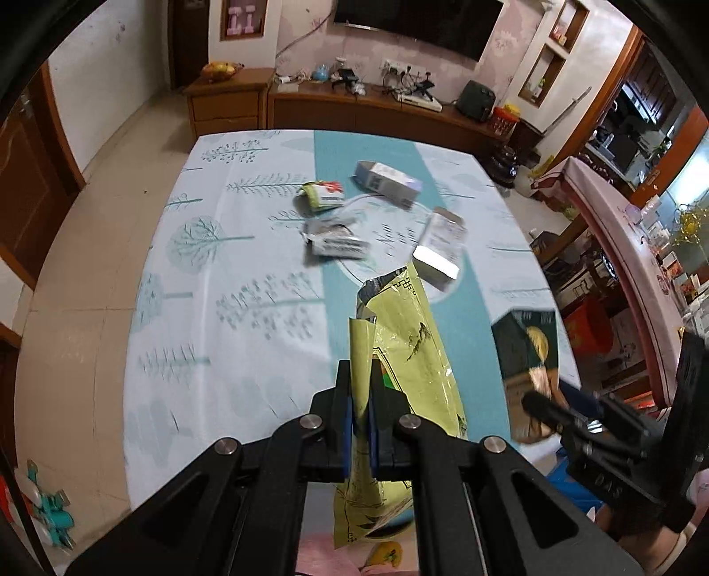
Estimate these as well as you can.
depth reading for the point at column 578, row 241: 1276mm
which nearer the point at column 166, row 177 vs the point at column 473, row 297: The point at column 473, row 297
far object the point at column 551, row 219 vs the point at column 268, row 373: The point at column 551, row 219
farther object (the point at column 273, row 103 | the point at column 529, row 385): The point at column 273, row 103
